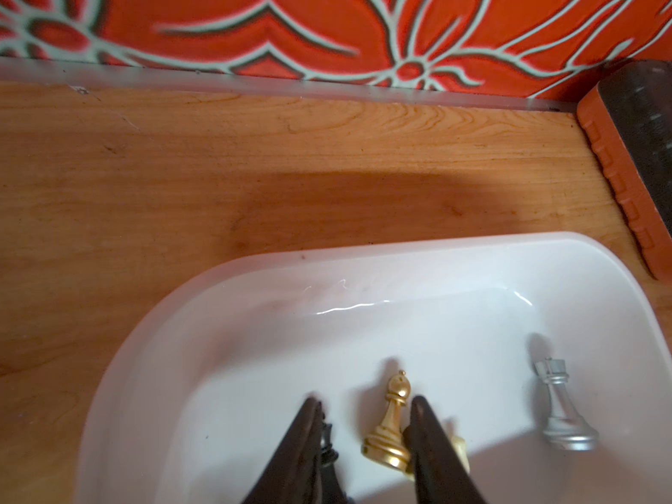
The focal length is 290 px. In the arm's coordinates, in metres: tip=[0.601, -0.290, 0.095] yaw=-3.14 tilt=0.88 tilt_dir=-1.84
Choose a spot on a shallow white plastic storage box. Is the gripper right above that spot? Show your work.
Shallow white plastic storage box: pixel (437, 248)
Spot straight below the gripper: (327, 394)
Offset right in the image ≈ 0.032 m
Offset up in the image ≈ 0.057 m
Image right, in the arm's axes = (cos(yaw), sin(yaw)) = (cos(-3.14), sin(-3.14)) = (-1.000, -0.002)
Image up, in the arm's axes = (-sin(yaw), cos(yaw)) = (0.002, -1.000)
Move = offset right · image right + offset up · image up = 0.032 · (-1.000, -0.002) + 0.057 · (0.002, -1.000) = (-0.032, -0.057) m
Target = tip + move = (0.601, -0.290) + (-0.032, -0.057) = (0.569, -0.347) m
Distance to move = √((-0.032)² + (-0.057)²) = 0.065 m
Lined up (within 0.02 m)? 0.065 ≥ 0.02, so no
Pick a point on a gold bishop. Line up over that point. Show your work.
Gold bishop: pixel (390, 425)
Spot straight below the gripper: (327, 394)
Offset right in the image ≈ 0.029 m
Offset up in the image ≈ -0.013 m
Image right, in the arm's axes = (cos(yaw), sin(yaw)) = (cos(-3.14), sin(-3.14)) = (-1.000, -0.002)
Image up, in the arm's axes = (-sin(yaw), cos(yaw)) = (0.002, -1.000)
Move = offset right · image right + offset up · image up = 0.029 · (-1.000, -0.002) + (-0.013) · (0.002, -1.000) = (-0.029, 0.013) m
Target = tip + move = (0.601, -0.290) + (-0.029, 0.013) = (0.572, -0.277) m
Distance to move = √((-0.029)² + 0.013²) = 0.032 m
Lined up before moving (within 0.02 m)? 0.032 ≥ 0.02, so no
